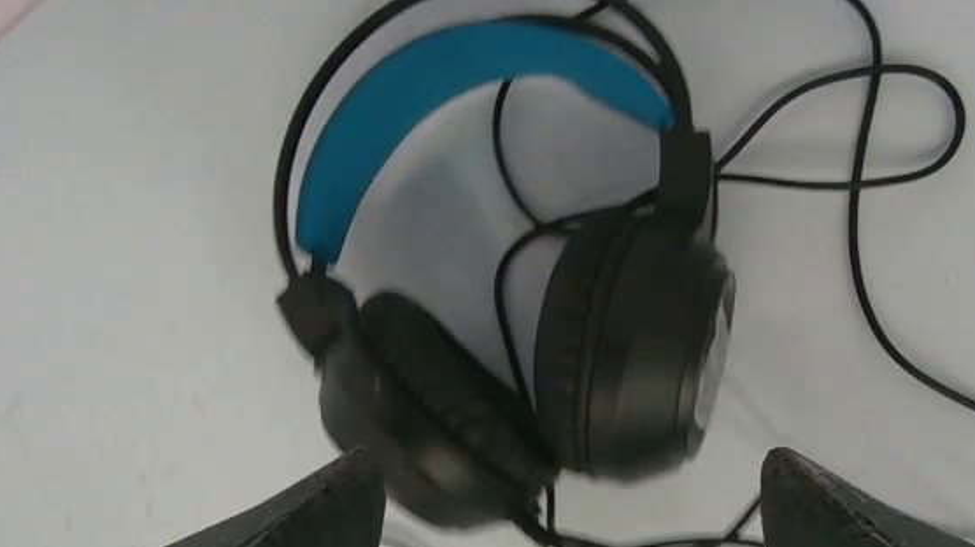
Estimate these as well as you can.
The blue headband left of gripper? Yes or no?

yes

quick check: gripper to the left of the blue-banded black headset? Yes or no?

no

With a reach of 9.8 inches from the fingertips, would the gripper be able to touch the ear cup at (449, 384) without moving the arm? Yes or no?

yes

